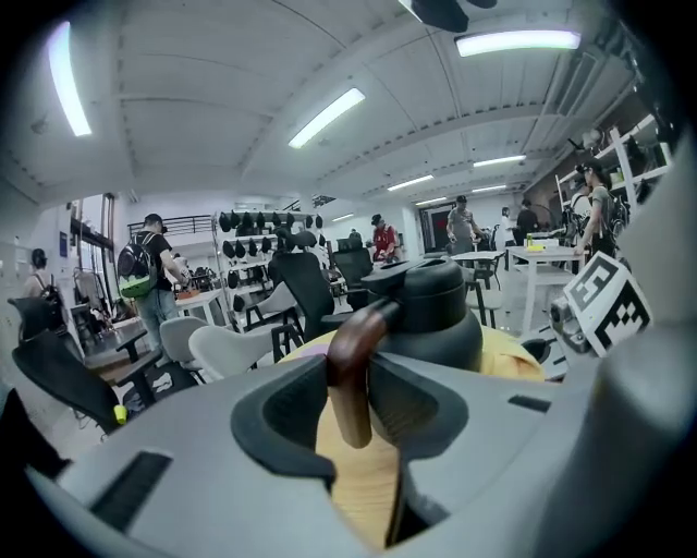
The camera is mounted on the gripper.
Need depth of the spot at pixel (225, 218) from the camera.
~76.8in

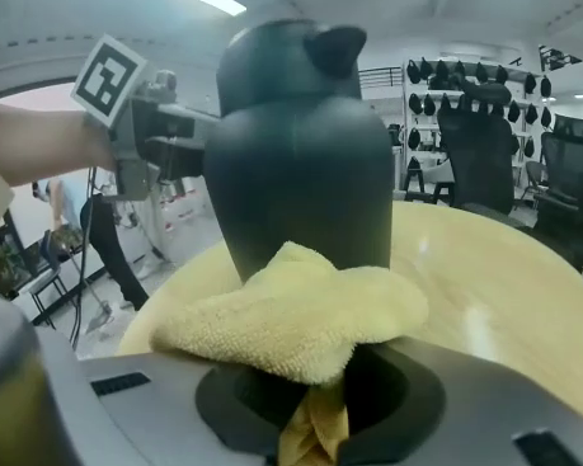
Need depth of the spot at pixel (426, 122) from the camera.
~69.6in

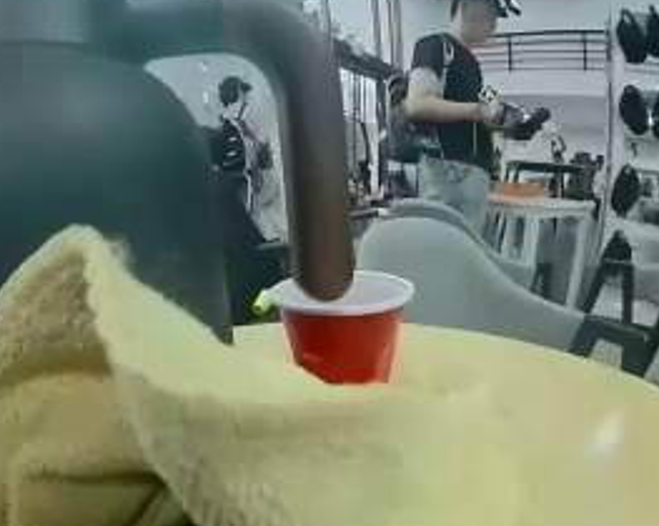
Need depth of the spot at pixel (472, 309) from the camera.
~28.0in

